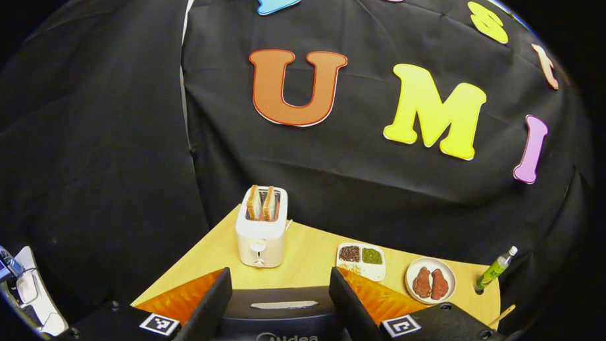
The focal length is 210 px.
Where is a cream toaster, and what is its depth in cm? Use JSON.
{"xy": [262, 232], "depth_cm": 43.0}
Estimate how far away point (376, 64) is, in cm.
46.8
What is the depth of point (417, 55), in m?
0.40
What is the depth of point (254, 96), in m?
0.63
